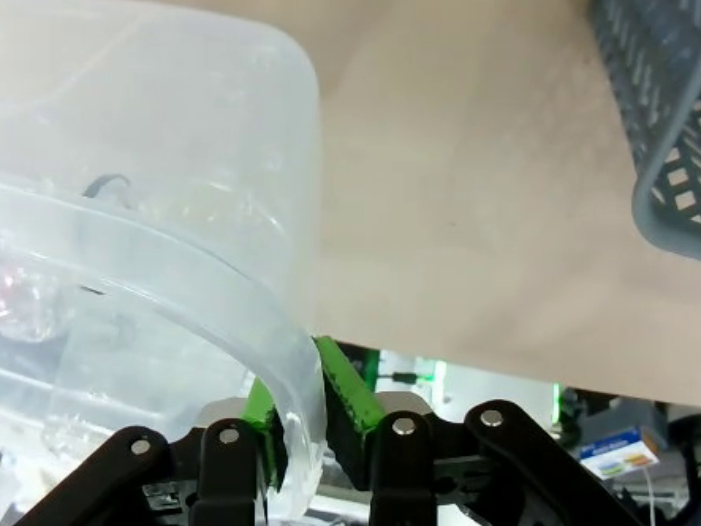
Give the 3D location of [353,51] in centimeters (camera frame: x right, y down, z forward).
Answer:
(0.3, -10.3, 26.9)

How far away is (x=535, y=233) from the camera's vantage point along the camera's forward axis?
13.47 inches

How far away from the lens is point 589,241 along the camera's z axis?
13.46 inches

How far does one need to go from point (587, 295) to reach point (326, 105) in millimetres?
223

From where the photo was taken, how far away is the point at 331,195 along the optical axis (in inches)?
13.39

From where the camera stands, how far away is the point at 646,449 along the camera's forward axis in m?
1.452

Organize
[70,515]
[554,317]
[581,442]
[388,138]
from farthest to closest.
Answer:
[581,442], [554,317], [388,138], [70,515]

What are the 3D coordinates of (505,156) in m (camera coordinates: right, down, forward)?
(0.085, -0.057, 0.304)

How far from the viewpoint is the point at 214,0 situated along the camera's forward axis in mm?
254

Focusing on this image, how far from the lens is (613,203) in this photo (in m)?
0.317

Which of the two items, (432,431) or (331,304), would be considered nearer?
(432,431)

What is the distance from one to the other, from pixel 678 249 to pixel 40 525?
19.0 cm

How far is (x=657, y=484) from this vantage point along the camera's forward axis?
7.423 ft

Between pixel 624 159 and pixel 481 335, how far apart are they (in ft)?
0.592

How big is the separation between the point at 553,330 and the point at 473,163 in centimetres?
16.7

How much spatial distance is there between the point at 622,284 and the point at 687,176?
0.191 m

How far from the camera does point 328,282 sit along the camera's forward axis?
40.2cm

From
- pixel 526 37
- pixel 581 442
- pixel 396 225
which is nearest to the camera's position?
pixel 526 37

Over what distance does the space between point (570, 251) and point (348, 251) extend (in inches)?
5.65

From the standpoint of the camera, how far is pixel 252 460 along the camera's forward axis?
4.23 inches

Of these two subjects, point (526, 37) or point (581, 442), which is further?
point (581, 442)

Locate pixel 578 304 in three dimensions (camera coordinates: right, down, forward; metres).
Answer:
(0.161, 0.030, 0.387)

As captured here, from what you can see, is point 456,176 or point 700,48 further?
point 456,176
